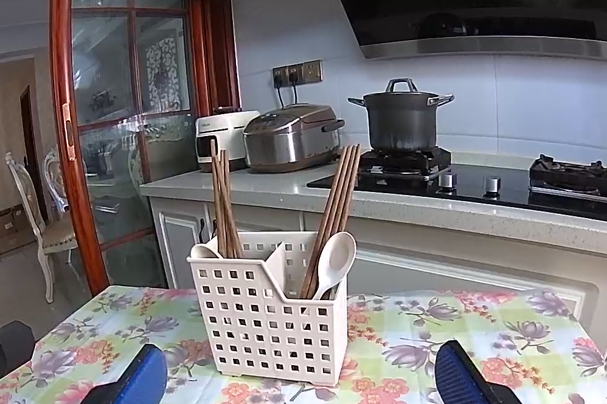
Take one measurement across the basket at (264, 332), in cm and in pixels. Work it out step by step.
Physical size ≈ 16.0 cm
Opposite edges: (267, 232), (267, 376)
Size in pixels = 376 − 232 = 144 px
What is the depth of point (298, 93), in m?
1.471
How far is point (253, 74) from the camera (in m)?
1.584
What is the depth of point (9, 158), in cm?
199.8
